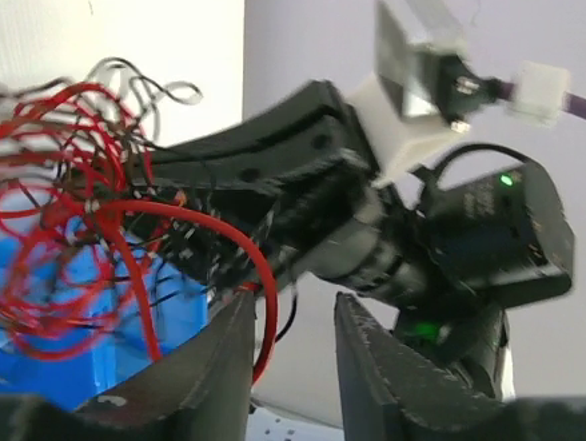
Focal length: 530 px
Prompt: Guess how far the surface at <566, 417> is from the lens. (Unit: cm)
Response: Roughly 3.2 cm.

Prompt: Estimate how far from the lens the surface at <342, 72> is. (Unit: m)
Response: The camera is 0.737 m from the surface at <342, 72>.

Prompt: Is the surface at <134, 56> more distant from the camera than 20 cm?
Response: Yes.

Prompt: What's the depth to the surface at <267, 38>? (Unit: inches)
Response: Roughly 29.7 in.

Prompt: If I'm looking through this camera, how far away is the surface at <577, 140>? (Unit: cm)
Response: 65.5 cm or so.

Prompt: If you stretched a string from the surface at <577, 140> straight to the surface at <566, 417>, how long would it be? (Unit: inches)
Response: ~28.3 in

